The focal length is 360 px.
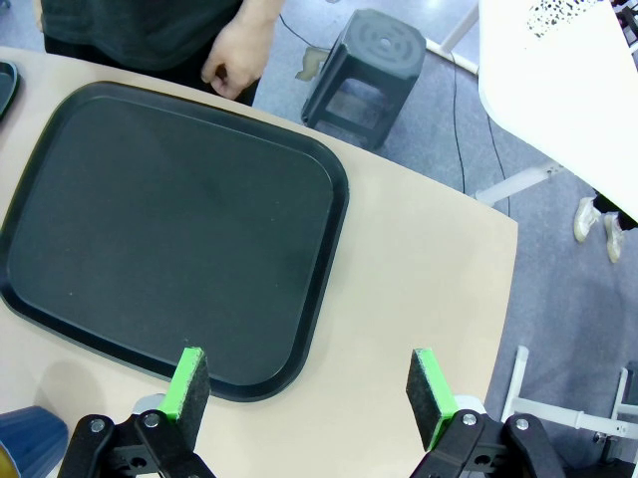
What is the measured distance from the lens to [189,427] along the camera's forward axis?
0.103 meters

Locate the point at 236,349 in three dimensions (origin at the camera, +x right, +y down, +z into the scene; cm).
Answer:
(-7.7, 9.5, 32.1)

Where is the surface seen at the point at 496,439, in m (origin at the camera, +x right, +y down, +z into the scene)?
(0.049, 0.053, 0.081)

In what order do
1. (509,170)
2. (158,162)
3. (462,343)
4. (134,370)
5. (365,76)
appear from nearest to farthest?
1. (134,370)
2. (158,162)
3. (462,343)
4. (365,76)
5. (509,170)

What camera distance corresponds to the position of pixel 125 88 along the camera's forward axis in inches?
12.89

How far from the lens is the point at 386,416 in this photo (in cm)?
34.4

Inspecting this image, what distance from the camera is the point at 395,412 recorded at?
347 mm

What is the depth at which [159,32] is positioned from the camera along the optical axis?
331 mm

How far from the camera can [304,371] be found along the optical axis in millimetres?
335

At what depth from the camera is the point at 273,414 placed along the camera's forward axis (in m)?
0.321

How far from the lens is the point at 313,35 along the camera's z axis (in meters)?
1.391

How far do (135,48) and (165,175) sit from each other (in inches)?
7.00

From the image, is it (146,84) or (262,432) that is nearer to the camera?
(262,432)

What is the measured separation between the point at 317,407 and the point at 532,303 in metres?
1.438

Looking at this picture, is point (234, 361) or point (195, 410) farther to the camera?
point (234, 361)

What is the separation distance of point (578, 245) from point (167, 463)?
6.607ft

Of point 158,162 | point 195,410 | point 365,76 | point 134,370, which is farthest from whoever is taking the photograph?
point 365,76

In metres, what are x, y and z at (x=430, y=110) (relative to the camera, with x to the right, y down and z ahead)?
(0.483, -0.600, 1.450)

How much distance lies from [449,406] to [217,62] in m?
0.438

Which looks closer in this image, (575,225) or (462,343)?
(462,343)

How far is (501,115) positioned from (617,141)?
364mm

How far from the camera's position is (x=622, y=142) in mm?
545

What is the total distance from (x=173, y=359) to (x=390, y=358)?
0.215 metres
